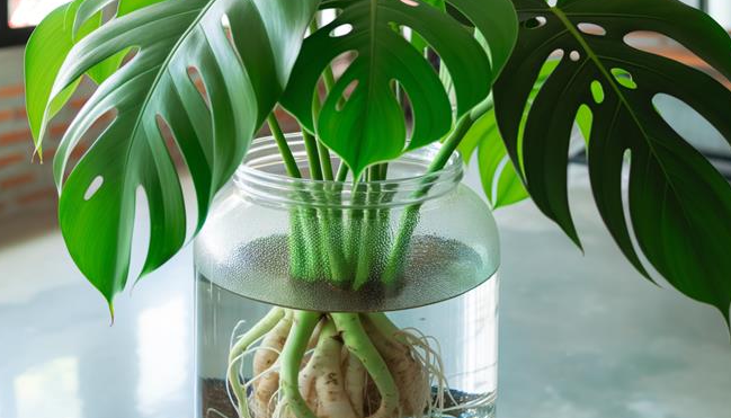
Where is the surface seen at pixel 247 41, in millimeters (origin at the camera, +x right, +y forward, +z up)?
(-85, 832, 121)

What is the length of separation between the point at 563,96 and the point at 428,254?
20 cm

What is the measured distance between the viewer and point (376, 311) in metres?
1.06

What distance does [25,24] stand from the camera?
14.3 feet

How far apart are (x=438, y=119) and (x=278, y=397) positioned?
370 millimetres

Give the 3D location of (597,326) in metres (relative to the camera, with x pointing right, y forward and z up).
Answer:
(0.64, 3.18, -0.33)

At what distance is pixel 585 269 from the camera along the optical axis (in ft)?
12.2

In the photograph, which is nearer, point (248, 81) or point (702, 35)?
point (248, 81)

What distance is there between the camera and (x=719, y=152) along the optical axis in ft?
17.1

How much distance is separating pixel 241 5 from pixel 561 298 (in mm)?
2676

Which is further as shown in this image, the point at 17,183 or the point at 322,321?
the point at 17,183

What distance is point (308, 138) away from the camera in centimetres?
114

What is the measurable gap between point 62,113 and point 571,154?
2.45m

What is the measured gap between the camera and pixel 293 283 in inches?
42.0

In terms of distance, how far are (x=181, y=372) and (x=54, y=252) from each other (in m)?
1.20

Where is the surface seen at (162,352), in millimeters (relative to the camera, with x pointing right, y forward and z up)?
(-511, 2939, -361)

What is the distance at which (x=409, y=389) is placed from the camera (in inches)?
44.8

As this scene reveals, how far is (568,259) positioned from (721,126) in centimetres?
283

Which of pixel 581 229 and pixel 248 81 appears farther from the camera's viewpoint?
pixel 581 229

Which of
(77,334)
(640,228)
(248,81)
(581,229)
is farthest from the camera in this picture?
(581,229)

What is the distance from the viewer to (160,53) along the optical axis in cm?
88

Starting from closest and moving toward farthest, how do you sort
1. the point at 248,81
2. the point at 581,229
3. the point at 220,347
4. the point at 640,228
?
1. the point at 248,81
2. the point at 640,228
3. the point at 220,347
4. the point at 581,229

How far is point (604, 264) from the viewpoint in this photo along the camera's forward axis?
12.4ft
